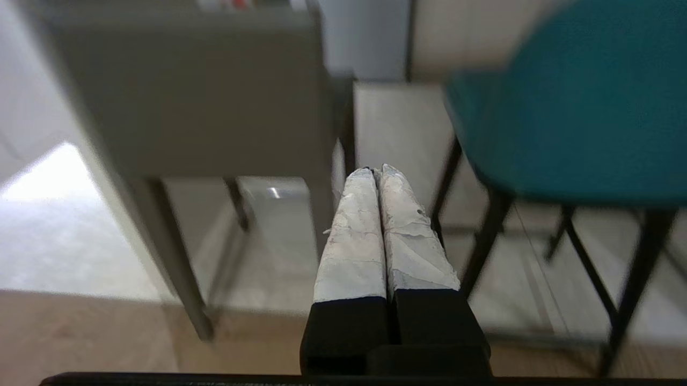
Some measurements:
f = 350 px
<question>is the teal stool @ [579, 107] behind point [558, 311] depth-wise
[a] No [b] Yes</question>
<answer>a</answer>
<question>How far does point [130, 65] lie from the point of view of this shot?
[a] 10.4 inches [b] 18.2 inches</question>
<answer>b</answer>
<question>How far from the camera would you say the grey stool @ [187, 97] is?
[a] 10.7 inches [b] 19.2 inches [c] 62.1 inches [d] 34.5 inches</question>
<answer>b</answer>
<question>In terms of distance from the camera, does point [210, 134] exceed point [662, 54]?
[a] Yes [b] No</question>
<answer>a</answer>
<question>depth from camera for point [153, 291]
[a] 41.2 inches [b] 88.9 inches</question>
<answer>a</answer>
<question>Estimate the distance between the camera and point [135, 288].
[a] 62.3 inches [b] 41.7 inches</question>
<answer>b</answer>
<question>Depth of point [518, 20] from the viewer?
[a] 150.1 inches [b] 81.3 inches [c] 277.1 inches</question>
<answer>b</answer>
